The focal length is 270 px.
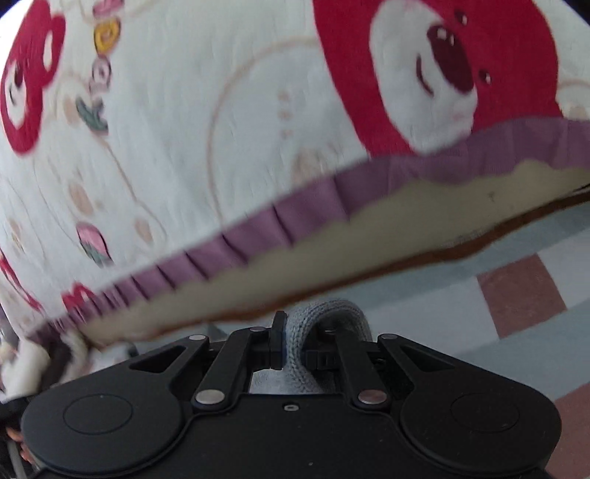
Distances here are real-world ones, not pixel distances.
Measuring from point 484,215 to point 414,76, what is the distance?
0.149 metres

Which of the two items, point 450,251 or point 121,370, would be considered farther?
point 450,251

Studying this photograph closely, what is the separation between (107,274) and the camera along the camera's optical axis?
33.3 centimetres

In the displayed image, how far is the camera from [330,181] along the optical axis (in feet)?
0.667

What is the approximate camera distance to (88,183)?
234mm

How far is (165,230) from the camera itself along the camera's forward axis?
0.864 feet

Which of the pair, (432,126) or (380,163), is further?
(380,163)

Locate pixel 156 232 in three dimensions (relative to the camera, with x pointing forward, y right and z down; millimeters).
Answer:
(268, -141, -25)

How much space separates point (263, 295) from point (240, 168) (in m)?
0.161

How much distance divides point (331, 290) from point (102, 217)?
27.9cm

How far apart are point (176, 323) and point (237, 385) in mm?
361

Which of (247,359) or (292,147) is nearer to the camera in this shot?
(247,359)

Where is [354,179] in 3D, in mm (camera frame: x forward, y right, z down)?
(199, 51, -59)

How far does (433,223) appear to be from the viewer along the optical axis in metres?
0.220

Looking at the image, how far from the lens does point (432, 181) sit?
0.188 meters

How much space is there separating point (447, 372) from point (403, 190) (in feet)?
0.566

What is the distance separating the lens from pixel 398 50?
0.121 metres

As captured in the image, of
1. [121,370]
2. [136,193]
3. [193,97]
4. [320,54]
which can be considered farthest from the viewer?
[136,193]

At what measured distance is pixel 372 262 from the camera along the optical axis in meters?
0.264

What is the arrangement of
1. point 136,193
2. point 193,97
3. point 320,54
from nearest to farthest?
point 320,54 → point 193,97 → point 136,193

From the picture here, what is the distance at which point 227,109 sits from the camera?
173mm

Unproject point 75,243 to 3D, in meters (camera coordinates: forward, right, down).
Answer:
(0.303, -0.302, -0.018)

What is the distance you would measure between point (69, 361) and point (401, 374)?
77.7 centimetres
